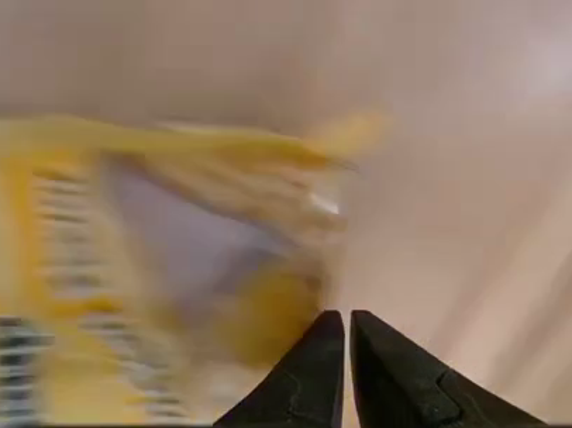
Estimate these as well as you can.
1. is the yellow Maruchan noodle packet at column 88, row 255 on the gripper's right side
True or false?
false
